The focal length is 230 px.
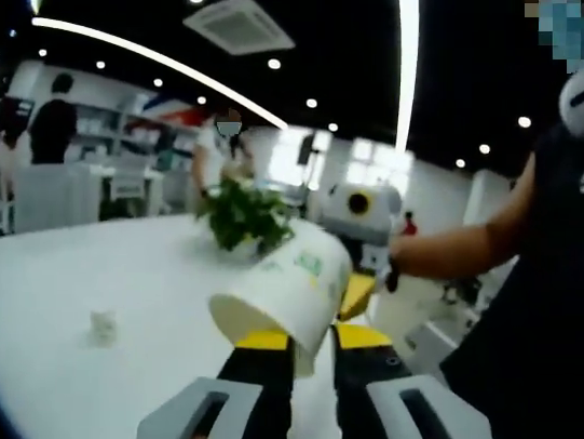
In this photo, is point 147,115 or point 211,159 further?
point 147,115

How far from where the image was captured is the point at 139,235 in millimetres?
846

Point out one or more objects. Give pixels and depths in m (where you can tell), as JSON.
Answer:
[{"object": "plant", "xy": [246, 216], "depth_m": 0.787}, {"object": "worktop", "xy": [66, 285]}]

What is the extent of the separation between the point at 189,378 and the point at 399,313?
8.197ft

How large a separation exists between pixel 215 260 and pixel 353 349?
847 millimetres

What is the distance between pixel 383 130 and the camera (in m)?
5.027

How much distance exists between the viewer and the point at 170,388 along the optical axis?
0.902 ft

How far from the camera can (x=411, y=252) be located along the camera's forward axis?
0.332m

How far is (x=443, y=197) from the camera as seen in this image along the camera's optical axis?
187.25 inches

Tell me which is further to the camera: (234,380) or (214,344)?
(214,344)

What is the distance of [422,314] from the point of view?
225.4 centimetres

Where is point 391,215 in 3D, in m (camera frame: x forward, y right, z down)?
(0.241, 0.111, -0.005)

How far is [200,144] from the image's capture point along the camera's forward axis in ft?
5.207

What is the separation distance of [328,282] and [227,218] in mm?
733

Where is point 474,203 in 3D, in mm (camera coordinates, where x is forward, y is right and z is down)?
(4031, 4140, -399)

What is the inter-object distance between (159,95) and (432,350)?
253.29 inches

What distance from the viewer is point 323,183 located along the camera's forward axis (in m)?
5.997

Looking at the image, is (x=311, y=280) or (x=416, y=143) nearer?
(x=311, y=280)
